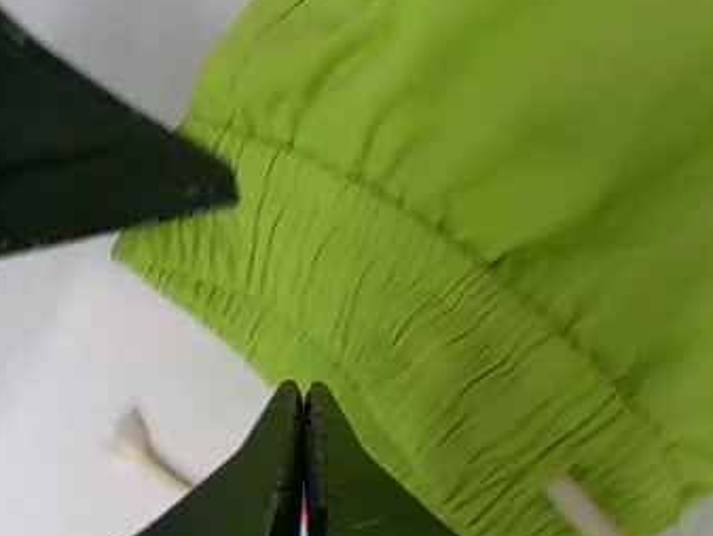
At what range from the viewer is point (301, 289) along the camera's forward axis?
279 mm

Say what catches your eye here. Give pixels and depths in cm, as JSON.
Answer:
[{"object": "waistband", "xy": [422, 310], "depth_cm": 26.4}]

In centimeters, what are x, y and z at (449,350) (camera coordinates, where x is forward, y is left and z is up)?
(25.7, -3.0, -2.5)

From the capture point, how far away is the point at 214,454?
1.000ft

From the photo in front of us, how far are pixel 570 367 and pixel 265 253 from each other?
0.362ft

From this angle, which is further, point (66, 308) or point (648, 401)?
point (66, 308)

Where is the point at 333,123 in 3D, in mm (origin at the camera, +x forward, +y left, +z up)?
(285, 7, 49)

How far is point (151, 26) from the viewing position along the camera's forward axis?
38.4cm

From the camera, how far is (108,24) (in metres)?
0.396

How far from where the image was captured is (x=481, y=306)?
256 millimetres

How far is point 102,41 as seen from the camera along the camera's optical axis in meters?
0.397

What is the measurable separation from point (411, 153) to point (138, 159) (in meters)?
0.095

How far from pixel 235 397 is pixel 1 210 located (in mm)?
125

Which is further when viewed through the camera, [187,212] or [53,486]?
[53,486]

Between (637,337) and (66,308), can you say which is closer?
(637,337)

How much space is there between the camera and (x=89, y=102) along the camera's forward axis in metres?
0.215

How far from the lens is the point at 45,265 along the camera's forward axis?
36.0 cm

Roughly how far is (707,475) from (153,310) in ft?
0.706
